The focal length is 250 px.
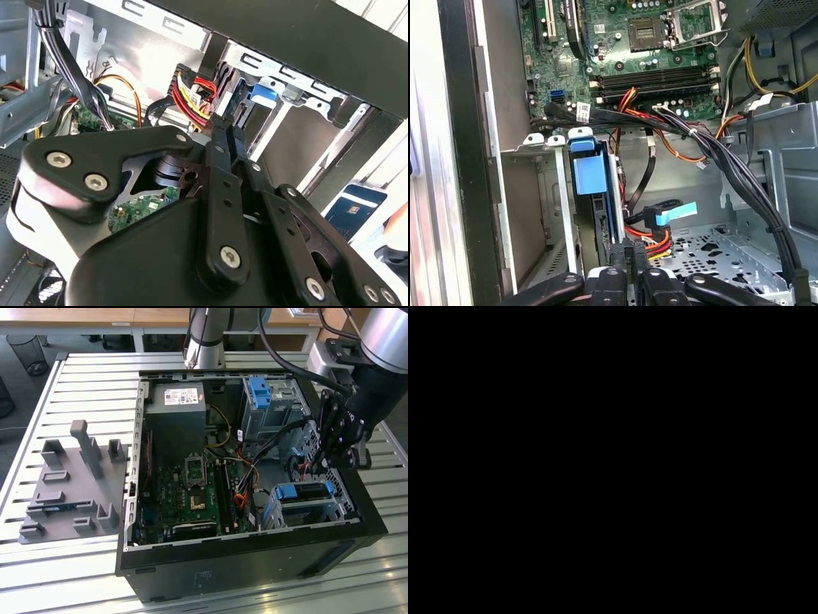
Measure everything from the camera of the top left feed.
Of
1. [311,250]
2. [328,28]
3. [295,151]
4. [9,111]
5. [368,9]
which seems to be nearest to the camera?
[311,250]

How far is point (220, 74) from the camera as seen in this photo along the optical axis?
0.239 metres

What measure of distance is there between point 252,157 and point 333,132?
0.198 ft

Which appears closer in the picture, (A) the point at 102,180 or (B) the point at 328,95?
(A) the point at 102,180

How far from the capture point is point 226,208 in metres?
0.079

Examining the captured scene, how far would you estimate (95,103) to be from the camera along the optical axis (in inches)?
9.57

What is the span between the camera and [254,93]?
16.2 cm

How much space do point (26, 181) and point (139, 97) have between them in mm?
275

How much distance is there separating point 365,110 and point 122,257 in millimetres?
165

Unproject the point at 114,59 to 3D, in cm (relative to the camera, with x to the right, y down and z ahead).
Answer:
(-10.7, -11.1, 30.4)

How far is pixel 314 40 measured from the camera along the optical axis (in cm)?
13.3

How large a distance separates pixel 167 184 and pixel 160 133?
22 millimetres

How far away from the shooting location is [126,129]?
0.322ft

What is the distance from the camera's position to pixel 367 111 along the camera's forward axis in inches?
6.22

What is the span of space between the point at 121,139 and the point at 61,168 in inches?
1.02

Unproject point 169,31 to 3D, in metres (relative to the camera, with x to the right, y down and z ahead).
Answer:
(-0.018, -0.065, 0.135)

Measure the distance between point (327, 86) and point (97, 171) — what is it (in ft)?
0.451

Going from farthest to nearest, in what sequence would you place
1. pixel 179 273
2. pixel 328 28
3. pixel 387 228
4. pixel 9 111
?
pixel 387 228 > pixel 9 111 > pixel 328 28 > pixel 179 273

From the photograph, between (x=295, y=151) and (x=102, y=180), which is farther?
(x=295, y=151)

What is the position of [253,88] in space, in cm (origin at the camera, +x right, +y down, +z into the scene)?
(3.3, -4.1, 16.5)

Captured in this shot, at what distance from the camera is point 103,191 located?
6.9 centimetres

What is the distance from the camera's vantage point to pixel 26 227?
3.02 inches

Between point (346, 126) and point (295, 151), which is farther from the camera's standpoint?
point (295, 151)
